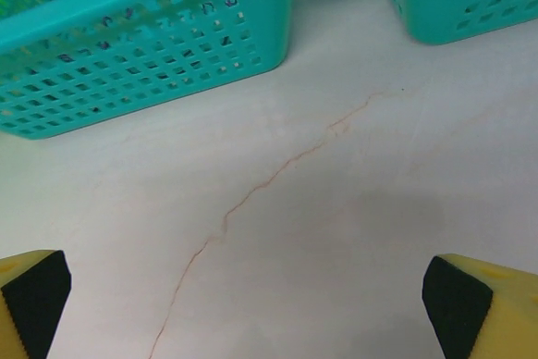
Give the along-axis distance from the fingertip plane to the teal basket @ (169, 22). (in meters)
0.097
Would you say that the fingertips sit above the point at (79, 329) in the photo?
yes
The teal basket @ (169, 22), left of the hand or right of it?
left
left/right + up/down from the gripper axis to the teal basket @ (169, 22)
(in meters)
0.034 to the left and 0.047 up
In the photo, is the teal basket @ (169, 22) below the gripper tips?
no
